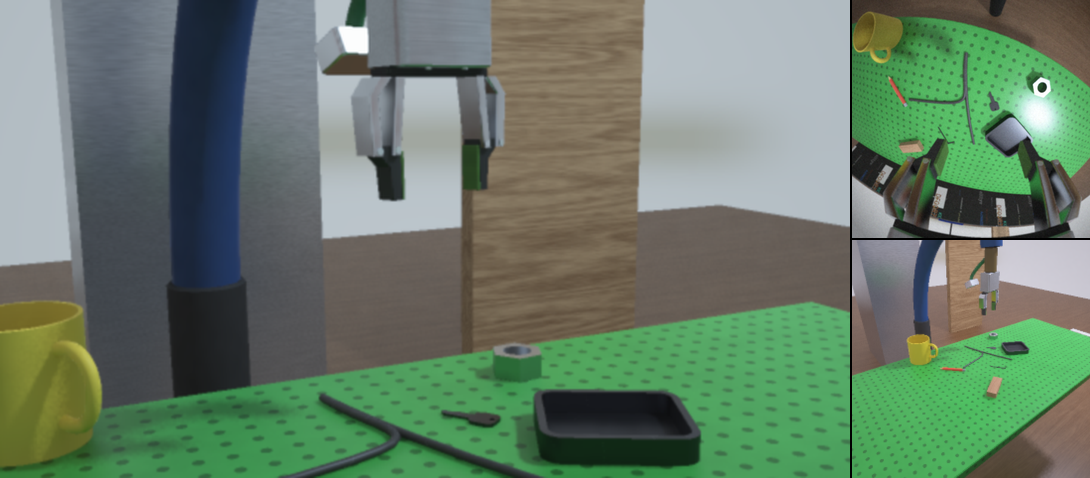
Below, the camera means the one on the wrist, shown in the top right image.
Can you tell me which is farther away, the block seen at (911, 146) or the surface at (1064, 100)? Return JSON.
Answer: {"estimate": "block seen at (911, 146)"}
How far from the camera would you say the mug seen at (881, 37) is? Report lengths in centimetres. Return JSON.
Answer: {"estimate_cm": 15.3}
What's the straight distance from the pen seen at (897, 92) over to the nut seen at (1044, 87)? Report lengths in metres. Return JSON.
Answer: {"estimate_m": 0.347}
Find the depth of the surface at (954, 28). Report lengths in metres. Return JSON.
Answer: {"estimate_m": 0.195}
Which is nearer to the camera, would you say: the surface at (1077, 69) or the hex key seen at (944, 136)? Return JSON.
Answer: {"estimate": "hex key seen at (944, 136)"}
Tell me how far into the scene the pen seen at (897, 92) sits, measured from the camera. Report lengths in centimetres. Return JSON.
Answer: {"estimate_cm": 26.5}
